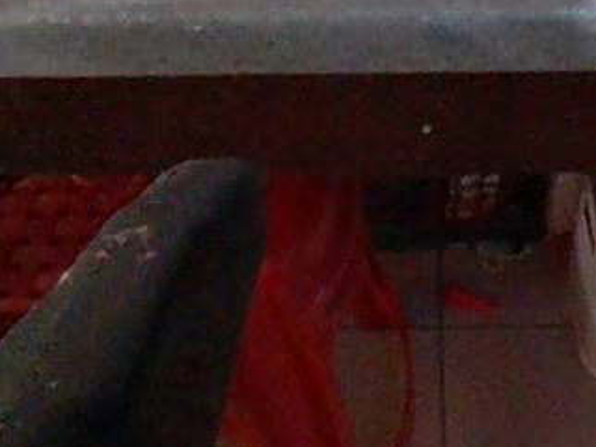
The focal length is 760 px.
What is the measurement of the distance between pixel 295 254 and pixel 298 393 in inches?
4.57

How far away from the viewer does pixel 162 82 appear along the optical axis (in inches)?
7.43

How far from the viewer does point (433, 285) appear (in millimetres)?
943

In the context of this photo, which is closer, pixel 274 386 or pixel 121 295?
pixel 121 295

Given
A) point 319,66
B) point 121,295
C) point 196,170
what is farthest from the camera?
point 319,66

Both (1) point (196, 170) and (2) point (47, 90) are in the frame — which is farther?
(2) point (47, 90)

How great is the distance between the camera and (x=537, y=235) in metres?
0.935

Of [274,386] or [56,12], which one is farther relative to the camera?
[274,386]

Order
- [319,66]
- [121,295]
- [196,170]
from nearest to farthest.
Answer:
[121,295]
[196,170]
[319,66]

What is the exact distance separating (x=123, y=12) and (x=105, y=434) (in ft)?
0.432

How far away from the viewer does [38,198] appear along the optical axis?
0.489 m

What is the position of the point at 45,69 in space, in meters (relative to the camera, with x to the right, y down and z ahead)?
(-0.059, -0.037, 0.189)

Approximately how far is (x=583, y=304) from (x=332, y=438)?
35.5cm

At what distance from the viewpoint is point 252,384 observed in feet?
1.640

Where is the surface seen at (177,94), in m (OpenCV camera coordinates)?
(-0.029, -0.032, 0.191)

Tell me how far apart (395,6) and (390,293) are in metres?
0.765

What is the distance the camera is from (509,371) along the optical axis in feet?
2.856

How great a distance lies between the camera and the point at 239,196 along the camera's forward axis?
93mm

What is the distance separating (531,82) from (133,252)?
0.126 meters

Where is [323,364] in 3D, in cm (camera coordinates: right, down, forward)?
(1.8, 9.4, 52.1)

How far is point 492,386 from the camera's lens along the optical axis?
0.866 m

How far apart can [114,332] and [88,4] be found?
13.0 centimetres

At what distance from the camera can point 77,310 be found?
0.070 metres
